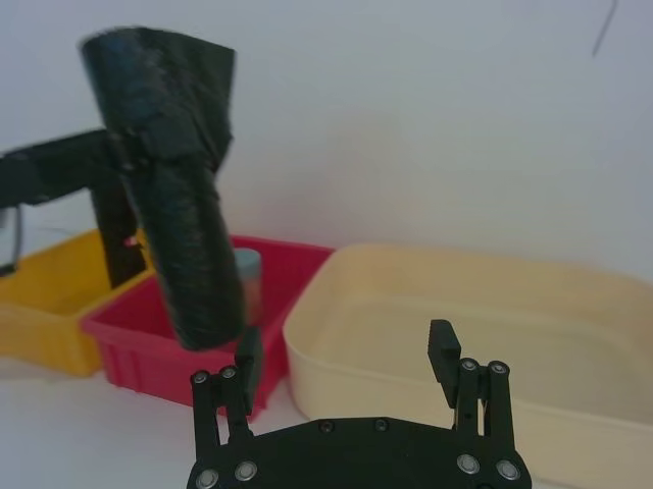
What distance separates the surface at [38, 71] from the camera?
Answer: approx. 636mm
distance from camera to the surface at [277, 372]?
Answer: approx. 370mm
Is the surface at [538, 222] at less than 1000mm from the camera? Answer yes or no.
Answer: yes
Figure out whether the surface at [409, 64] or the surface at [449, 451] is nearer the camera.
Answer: the surface at [449, 451]
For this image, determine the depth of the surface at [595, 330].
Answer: approx. 462mm
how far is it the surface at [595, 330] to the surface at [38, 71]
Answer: approx. 876mm
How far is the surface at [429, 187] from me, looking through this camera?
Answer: approx. 509mm
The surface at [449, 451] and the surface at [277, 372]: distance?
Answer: approx. 286mm
